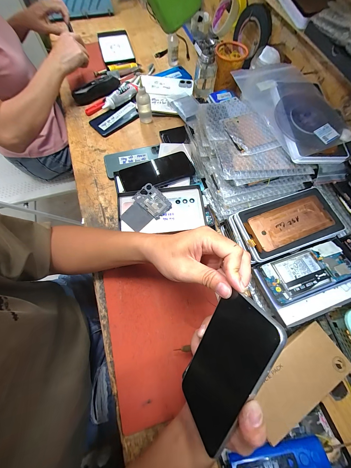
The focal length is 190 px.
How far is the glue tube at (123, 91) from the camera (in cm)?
55.0
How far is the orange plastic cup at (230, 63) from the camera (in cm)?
55.5
